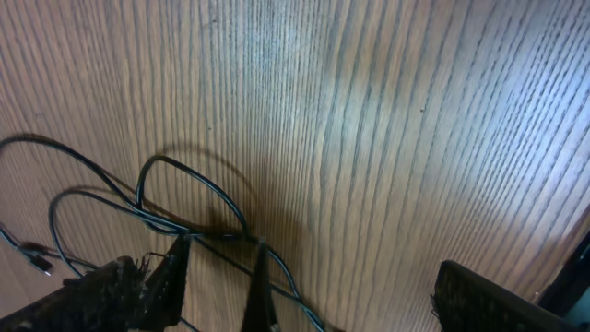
Of the spot at (79, 74) and the spot at (575, 208), the one in front from the camera's view is the spot at (575, 208).
The estimated depth of the spot at (245, 248) from the camera is 11.5 inches.
The z-distance from the camera to the spot at (89, 18) is 8.6 inches.
The camera is separated from the spot at (121, 127) by 10.1 inches.
Measured from the camera, the spot at (176, 115) is 9.4 inches away.
From the spot at (89, 18) to the spot at (121, 127) it is 3.3 inches.
The depth at the spot at (455, 21) is 6.8 inches.
